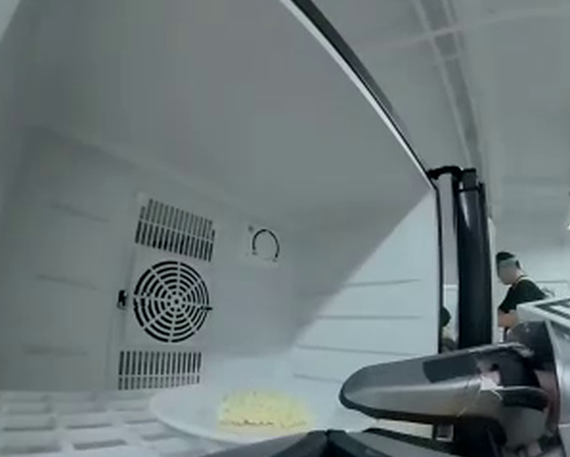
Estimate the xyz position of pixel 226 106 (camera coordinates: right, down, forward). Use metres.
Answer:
(-0.043, -0.091, 0.214)

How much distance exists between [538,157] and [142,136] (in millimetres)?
4378

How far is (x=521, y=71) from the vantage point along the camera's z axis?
2071 millimetres

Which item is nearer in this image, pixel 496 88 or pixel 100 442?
pixel 100 442

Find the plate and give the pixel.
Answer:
[190, 413]

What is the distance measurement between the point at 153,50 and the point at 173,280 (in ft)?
0.660

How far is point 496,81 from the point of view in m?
2.265

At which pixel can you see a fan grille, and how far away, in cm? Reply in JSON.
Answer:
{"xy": [171, 301], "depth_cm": 27.6}

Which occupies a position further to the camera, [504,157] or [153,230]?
[504,157]

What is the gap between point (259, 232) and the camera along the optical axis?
381 millimetres

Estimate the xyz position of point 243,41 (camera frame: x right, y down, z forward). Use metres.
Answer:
(-0.026, -0.112, 0.165)

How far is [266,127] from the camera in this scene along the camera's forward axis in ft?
0.772

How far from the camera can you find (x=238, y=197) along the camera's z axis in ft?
1.142

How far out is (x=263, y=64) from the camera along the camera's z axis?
180 mm

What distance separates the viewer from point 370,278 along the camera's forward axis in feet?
1.055

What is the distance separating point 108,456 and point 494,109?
3604mm

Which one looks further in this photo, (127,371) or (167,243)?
(167,243)

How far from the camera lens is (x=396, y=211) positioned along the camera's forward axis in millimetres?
325

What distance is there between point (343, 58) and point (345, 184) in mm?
142
